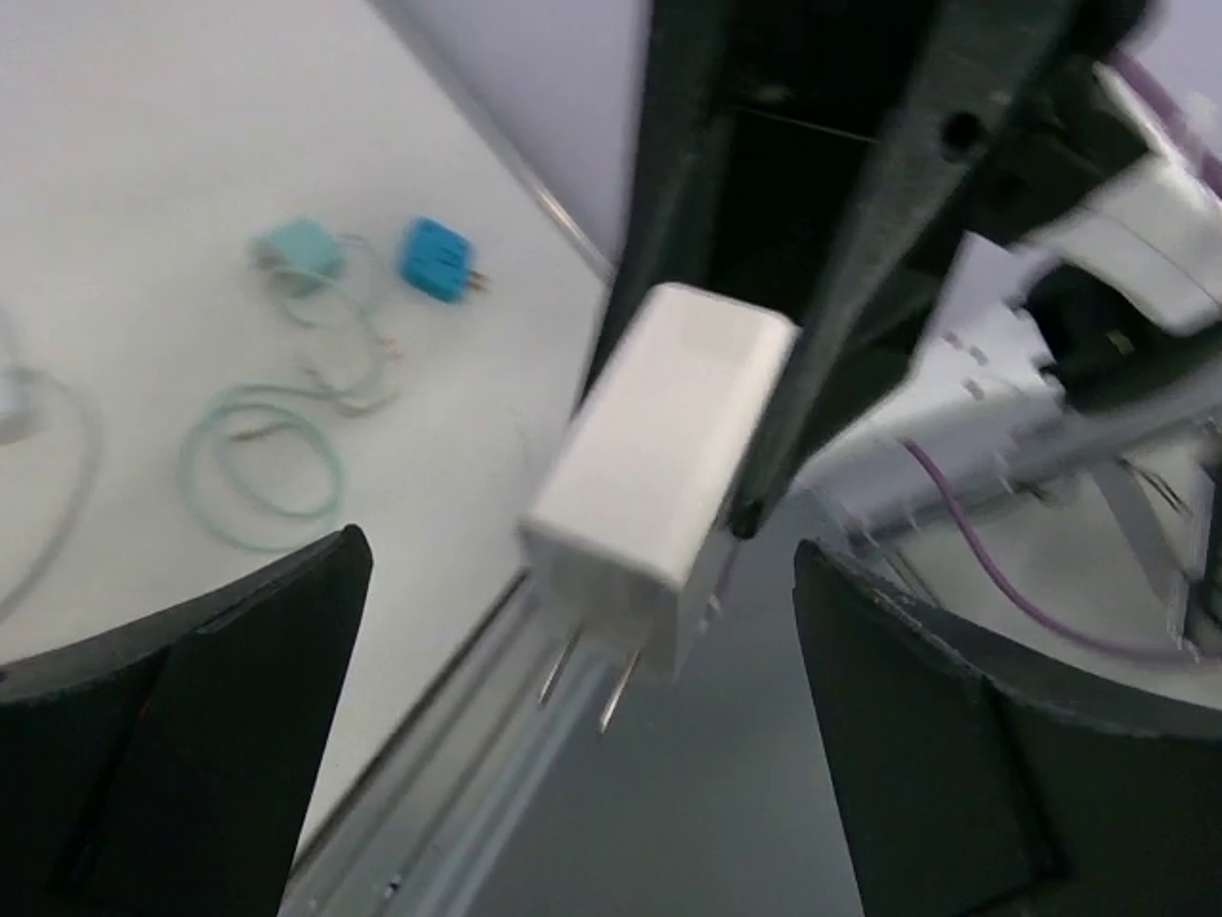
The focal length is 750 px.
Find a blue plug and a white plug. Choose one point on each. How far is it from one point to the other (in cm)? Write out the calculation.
Blue plug: at (434, 256), depth ≈ 60.4 cm
White plug: at (625, 543), depth ≈ 11.4 cm
Gap in the image plane ≈ 22.9 cm
Depth gap = 60.4 - 11.4 = 49.0 cm
Straight-line distance = √(gap in the image plane² + depth gap²) = √(22.9² + 49.0²) = 54.1 cm
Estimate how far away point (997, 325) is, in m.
0.471
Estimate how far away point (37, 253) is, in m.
0.419
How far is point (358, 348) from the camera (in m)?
0.530
